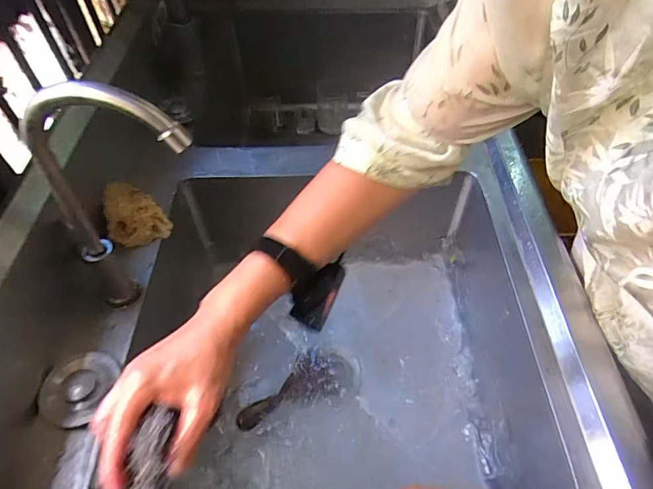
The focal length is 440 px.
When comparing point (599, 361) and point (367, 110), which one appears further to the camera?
point (599, 361)

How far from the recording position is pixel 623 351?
52.1cm

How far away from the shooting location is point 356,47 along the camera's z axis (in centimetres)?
122.9

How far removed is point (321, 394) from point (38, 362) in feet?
1.282

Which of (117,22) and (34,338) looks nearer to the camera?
(34,338)

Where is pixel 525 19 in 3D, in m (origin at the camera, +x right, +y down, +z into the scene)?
(0.114, -0.129, 0.251)

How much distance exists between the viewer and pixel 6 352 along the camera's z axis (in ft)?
1.625

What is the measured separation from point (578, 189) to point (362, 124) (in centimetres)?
18.3

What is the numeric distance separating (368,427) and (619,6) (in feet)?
1.984

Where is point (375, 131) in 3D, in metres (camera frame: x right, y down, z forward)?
(0.043, -0.100, 0.386)

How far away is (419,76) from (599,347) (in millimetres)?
420

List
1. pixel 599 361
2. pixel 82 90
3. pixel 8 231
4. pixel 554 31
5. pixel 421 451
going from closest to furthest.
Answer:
pixel 554 31
pixel 82 90
pixel 8 231
pixel 599 361
pixel 421 451

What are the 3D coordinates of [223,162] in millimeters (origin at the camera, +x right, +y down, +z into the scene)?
(-182, -146, 781)

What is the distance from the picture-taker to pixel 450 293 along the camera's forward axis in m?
0.808

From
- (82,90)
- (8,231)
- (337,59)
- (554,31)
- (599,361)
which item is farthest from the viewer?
(337,59)

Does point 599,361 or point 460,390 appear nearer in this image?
point 599,361

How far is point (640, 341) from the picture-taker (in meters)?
0.475

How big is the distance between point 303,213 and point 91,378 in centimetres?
33.3

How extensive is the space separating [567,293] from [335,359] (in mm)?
369

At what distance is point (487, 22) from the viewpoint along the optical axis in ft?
0.876

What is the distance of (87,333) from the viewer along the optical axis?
0.561 meters

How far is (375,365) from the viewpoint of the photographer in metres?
0.733

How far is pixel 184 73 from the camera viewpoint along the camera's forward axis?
1077 mm
